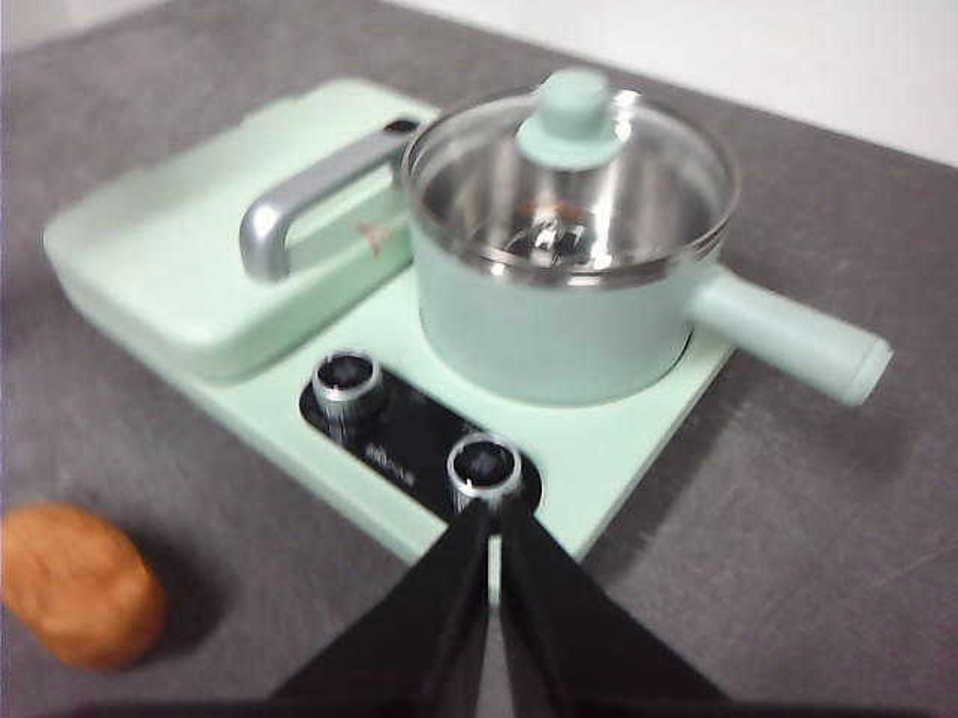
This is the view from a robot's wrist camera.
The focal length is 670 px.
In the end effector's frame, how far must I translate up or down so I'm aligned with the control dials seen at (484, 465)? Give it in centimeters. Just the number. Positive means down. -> 7.8
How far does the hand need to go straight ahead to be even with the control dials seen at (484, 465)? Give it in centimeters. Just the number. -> 15.2
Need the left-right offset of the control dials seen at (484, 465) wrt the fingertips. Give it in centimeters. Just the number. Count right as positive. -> -0.4
